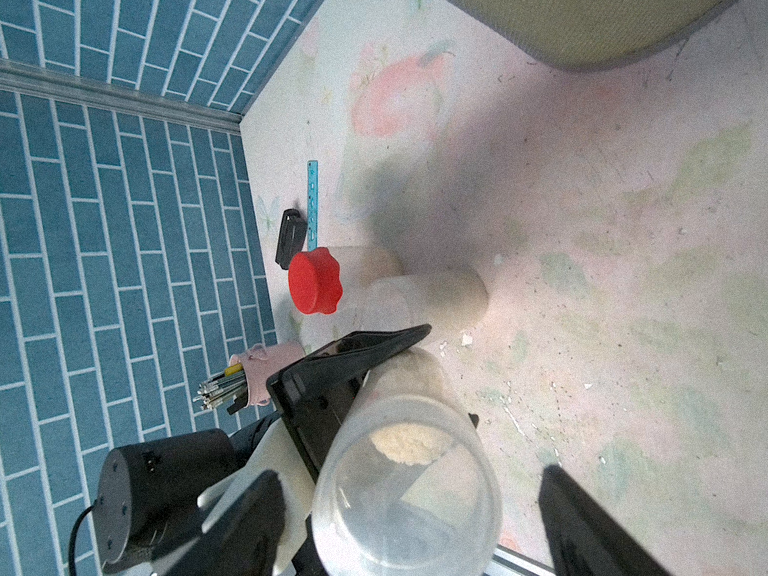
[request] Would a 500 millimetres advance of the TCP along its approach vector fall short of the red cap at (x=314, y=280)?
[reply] no
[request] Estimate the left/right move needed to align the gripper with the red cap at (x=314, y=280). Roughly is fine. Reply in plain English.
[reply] Roughly 97 millimetres to the left for the red cap at (x=314, y=280).
